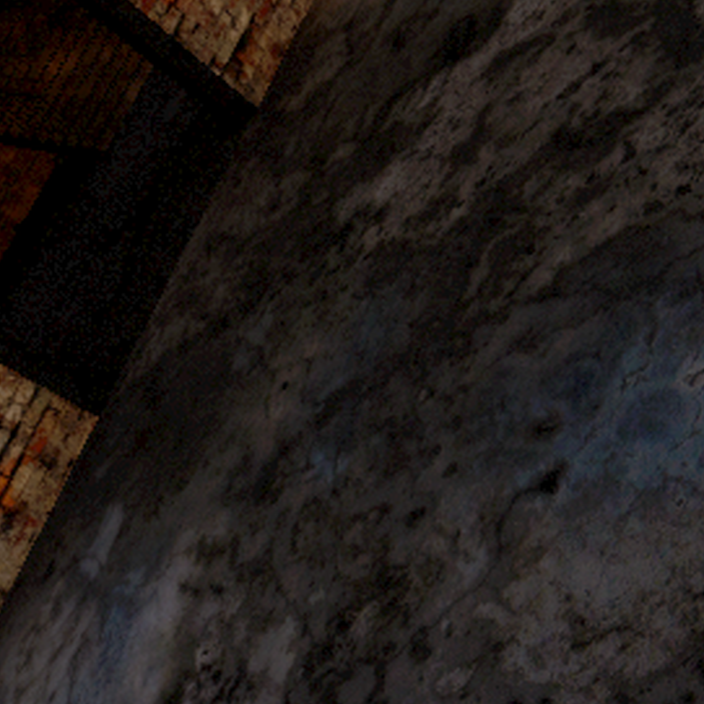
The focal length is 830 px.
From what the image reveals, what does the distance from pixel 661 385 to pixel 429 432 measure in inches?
28.7

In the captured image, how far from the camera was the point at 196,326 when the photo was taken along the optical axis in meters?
4.50

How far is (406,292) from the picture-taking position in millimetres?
2985

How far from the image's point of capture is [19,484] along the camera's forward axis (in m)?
4.68

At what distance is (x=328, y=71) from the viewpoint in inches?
198

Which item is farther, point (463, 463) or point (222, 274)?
point (222, 274)

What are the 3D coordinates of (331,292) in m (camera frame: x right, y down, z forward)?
(-0.09, -0.23, 3.45)

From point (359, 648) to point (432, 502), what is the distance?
0.44 meters

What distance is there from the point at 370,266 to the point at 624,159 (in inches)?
44.1

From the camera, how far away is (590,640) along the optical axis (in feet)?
5.47

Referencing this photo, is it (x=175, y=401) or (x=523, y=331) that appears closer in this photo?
(x=523, y=331)

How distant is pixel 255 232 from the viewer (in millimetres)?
4548

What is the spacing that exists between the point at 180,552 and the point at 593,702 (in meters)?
2.02

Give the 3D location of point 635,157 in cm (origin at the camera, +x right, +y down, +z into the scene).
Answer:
(78, -53, 243)

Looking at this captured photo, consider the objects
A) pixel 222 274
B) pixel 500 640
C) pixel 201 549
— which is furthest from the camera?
pixel 222 274

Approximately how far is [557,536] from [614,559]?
169 millimetres

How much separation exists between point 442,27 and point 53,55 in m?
8.88

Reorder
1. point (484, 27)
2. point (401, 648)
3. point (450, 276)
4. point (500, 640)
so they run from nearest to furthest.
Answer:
point (500, 640) < point (401, 648) < point (450, 276) < point (484, 27)

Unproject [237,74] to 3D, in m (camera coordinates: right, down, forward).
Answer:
(-0.79, -1.84, 5.80)

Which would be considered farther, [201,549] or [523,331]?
[201,549]

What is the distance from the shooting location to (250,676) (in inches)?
96.4

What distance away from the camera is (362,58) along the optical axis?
469cm

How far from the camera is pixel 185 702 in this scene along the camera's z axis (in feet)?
8.64
